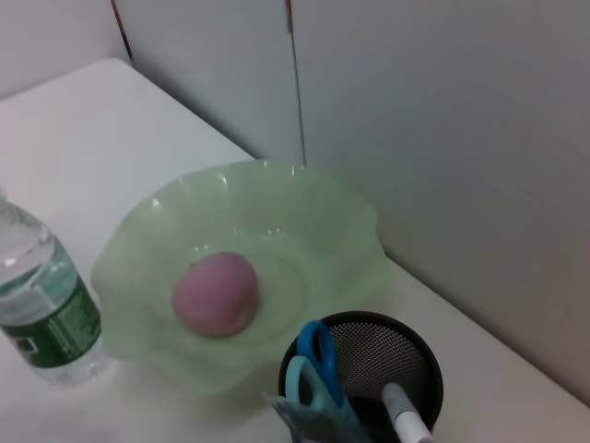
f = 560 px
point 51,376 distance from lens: 40 cm.
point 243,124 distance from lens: 59 cm.
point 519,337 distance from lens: 39 cm.
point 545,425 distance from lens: 37 cm.
